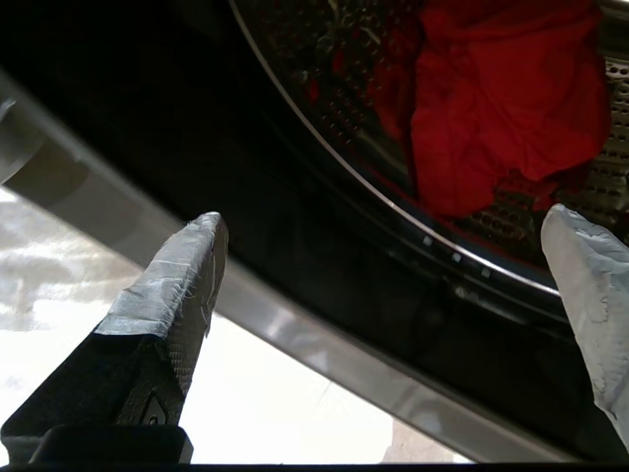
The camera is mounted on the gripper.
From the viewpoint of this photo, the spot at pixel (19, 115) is 212 mm away.
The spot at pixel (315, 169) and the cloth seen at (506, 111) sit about 232 mm from each other.
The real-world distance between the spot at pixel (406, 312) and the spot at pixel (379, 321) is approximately 25 mm.
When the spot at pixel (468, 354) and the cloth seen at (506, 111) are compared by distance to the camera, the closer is the spot at pixel (468, 354).
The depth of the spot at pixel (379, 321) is 321 mm.
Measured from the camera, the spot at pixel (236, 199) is 283 mm away.
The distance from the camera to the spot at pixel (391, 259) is 339 mm.
